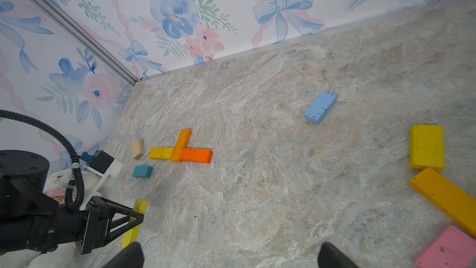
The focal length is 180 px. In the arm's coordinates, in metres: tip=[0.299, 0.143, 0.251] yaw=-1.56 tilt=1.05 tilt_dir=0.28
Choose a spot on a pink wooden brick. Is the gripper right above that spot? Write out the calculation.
Pink wooden brick: pixel (446, 266)
Spot straight below the gripper: (298, 259)
Gap right in the image: about 0.165 m
Gap up in the image: about -0.006 m
Image right, in the arm's axes = (cos(yaw), sin(yaw)) = (cos(-1.56), sin(-1.56)) = (0.011, -1.000)
Image up, in the arm's axes = (-sin(yaw), cos(yaw)) = (1.000, 0.011)
Move = gap right * image right + gap up * image up = 0.165 * (0.011, -1.000) + (-0.006) * (1.000, 0.011) = (-0.004, -0.165) m
New position = tip + move = (0.299, 0.143) + (-0.004, -0.165) = (0.295, -0.022) m
Distance to move = sqrt((-0.004)^2 + (-0.165)^2) = 0.165 m
Lined up (within 0.02 m)? 0.165 >= 0.02, so no
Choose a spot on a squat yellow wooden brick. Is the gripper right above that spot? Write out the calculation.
Squat yellow wooden brick: pixel (427, 136)
Spot straight below the gripper: (298, 259)
Gap right in the image: about 0.209 m
Gap up in the image: about 0.146 m
Image right, in the arm's axes = (cos(yaw), sin(yaw)) = (cos(-1.56), sin(-1.56)) = (0.011, -1.000)
Image up, in the arm's axes = (-sin(yaw), cos(yaw)) = (1.000, 0.011)
Move = gap right * image right + gap up * image up = 0.209 * (0.011, -1.000) + 0.146 * (1.000, 0.011) = (0.148, -0.207) m
New position = tip + move = (0.299, 0.143) + (0.148, -0.207) = (0.447, -0.064) m
Distance to move = sqrt(0.148^2 + (-0.207)^2) = 0.254 m
Lined up (within 0.02 m)? 0.254 >= 0.02, so no
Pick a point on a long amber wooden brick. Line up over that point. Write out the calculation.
Long amber wooden brick: pixel (427, 184)
Spot straight below the gripper: (298, 259)
Gap right in the image: about 0.183 m
Gap up in the image: about 0.082 m
Image right, in the arm's axes = (cos(yaw), sin(yaw)) = (cos(-1.56), sin(-1.56)) = (0.011, -1.000)
Image up, in the arm's axes = (-sin(yaw), cos(yaw)) = (1.000, 0.011)
Move = gap right * image right + gap up * image up = 0.183 * (0.011, -1.000) + 0.082 * (1.000, 0.011) = (0.084, -0.182) m
New position = tip + move = (0.299, 0.143) + (0.084, -0.182) = (0.383, -0.039) m
Distance to move = sqrt(0.084^2 + (-0.182)^2) = 0.200 m
Lined up before moving (within 0.02 m)? 0.200 >= 0.02, so no
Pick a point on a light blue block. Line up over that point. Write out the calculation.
Light blue block: pixel (326, 99)
Spot straight below the gripper: (298, 259)
Gap right in the image: about 0.101 m
Gap up in the image: about 0.256 m
Image right, in the arm's axes = (cos(yaw), sin(yaw)) = (cos(-1.56), sin(-1.56)) = (0.011, -1.000)
Image up, in the arm's axes = (-sin(yaw), cos(yaw)) = (1.000, 0.011)
Move = gap right * image right + gap up * image up = 0.101 * (0.011, -1.000) + 0.256 * (1.000, 0.011) = (0.257, -0.098) m
New position = tip + move = (0.299, 0.143) + (0.257, -0.098) = (0.556, 0.045) m
Distance to move = sqrt(0.257^2 + (-0.098)^2) = 0.275 m
Lined up before moving (within 0.02 m)? 0.275 >= 0.02, so no
